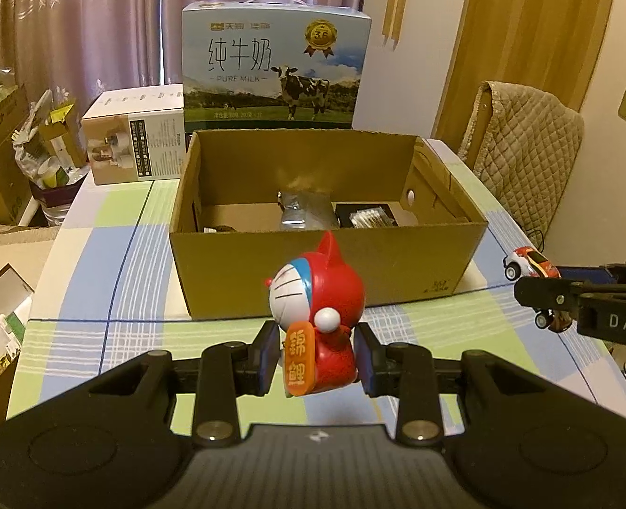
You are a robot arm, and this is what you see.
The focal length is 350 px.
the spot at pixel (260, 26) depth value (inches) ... 16.3
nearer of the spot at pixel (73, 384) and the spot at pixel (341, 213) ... spot at pixel (73, 384)
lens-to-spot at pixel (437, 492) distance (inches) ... 1.7
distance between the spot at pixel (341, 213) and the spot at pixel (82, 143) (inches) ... 38.6
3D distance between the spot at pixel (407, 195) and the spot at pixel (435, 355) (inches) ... 11.1
